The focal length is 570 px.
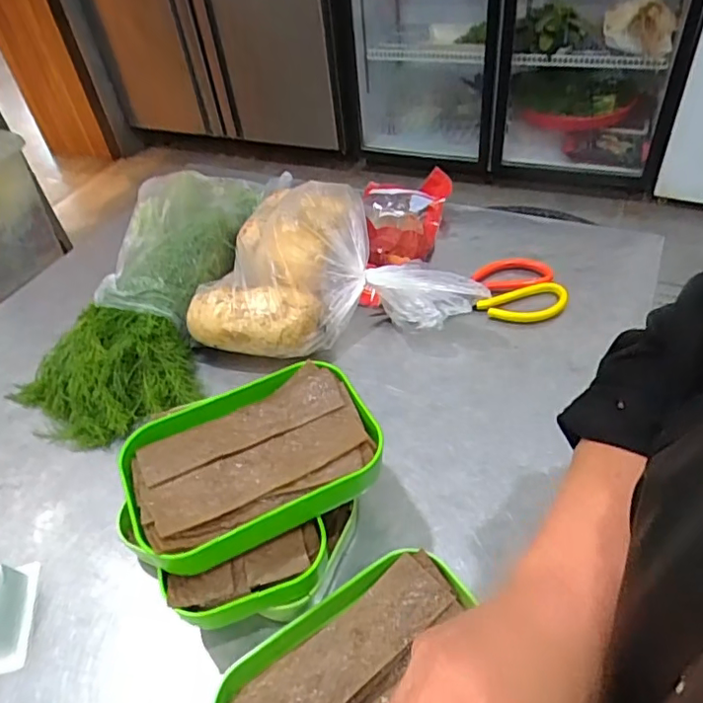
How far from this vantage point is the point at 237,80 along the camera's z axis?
2319 mm

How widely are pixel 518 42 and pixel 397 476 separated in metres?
1.714

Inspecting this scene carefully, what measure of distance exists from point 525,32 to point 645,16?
0.331m

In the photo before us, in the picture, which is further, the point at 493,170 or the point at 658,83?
the point at 493,170

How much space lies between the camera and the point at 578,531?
28.5 centimetres

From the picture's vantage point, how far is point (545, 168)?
215.3cm

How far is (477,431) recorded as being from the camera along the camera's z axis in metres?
0.555

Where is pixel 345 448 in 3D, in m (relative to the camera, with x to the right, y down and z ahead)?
(-0.005, 0.074, 0.431)

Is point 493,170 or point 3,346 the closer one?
point 3,346

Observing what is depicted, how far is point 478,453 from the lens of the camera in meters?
0.536

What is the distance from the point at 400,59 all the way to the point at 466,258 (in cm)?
157.7

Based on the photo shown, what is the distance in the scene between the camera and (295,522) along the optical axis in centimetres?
41.7

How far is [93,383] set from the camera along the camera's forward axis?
577 millimetres

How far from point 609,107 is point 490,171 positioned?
0.462 metres

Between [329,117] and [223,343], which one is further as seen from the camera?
[329,117]

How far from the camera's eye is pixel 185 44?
7.490 feet

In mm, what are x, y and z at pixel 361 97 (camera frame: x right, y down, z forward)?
(43, -1062, 2368)

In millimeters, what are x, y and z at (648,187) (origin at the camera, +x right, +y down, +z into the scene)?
(1045, -579, 1996)

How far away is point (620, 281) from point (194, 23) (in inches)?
82.87

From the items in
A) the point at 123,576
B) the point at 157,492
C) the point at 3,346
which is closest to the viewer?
the point at 157,492

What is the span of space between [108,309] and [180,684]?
375 millimetres

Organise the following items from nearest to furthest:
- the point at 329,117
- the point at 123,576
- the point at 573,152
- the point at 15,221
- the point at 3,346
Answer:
the point at 123,576
the point at 3,346
the point at 15,221
the point at 573,152
the point at 329,117

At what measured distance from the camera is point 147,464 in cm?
42.7
